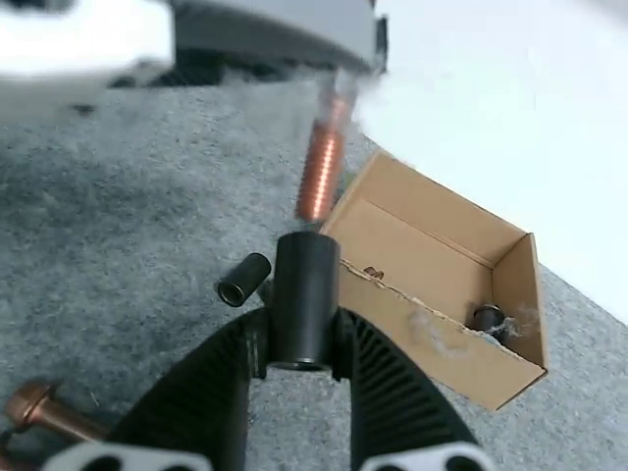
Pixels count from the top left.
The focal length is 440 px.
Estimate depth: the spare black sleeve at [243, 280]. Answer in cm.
That's 25.6 centimetres.
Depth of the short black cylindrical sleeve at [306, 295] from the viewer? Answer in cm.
It's roughly 12.6 centimetres from the lens.
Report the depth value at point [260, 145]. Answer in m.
That's 0.401 metres.
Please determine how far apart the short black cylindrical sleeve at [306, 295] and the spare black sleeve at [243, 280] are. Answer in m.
It's about 0.137 metres.
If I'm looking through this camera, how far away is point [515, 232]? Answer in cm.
About 36.7 centimetres.
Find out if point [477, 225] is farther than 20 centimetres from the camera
yes
